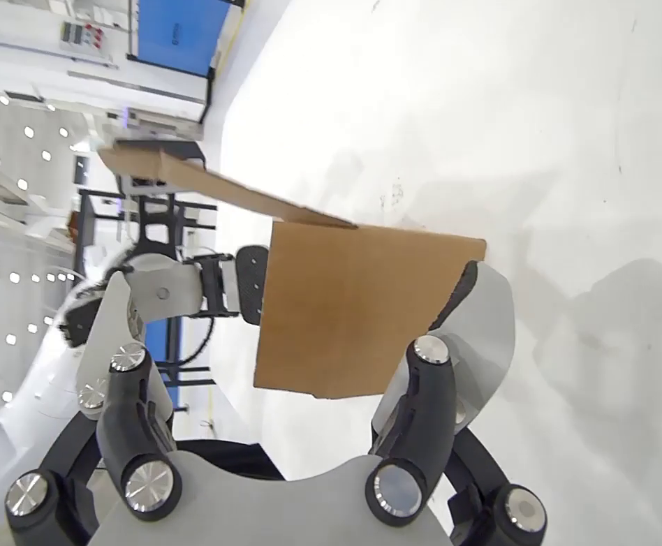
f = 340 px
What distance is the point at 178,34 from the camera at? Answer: 102.2 in or so.
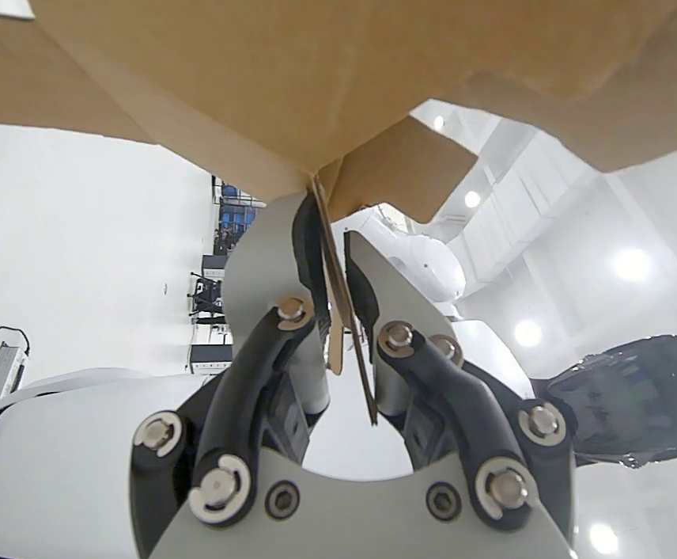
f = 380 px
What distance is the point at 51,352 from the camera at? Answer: 80.2 in or so.
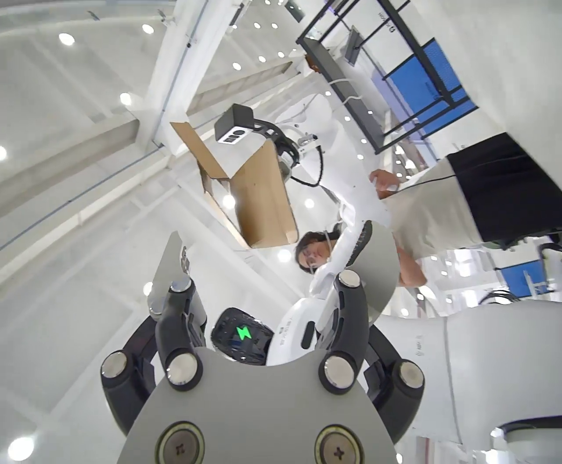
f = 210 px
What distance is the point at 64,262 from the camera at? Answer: 102.5 in or so.
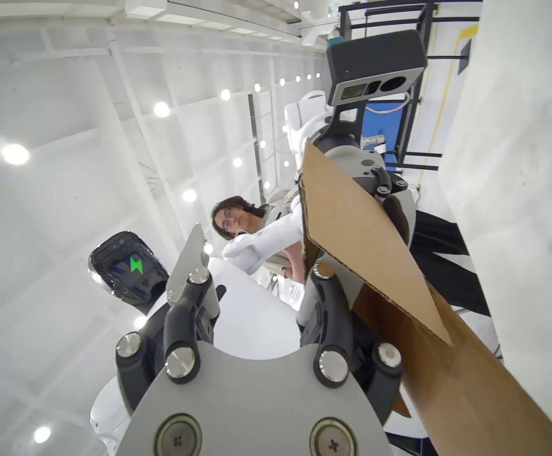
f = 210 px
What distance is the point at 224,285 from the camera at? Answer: 19.0 in or so.
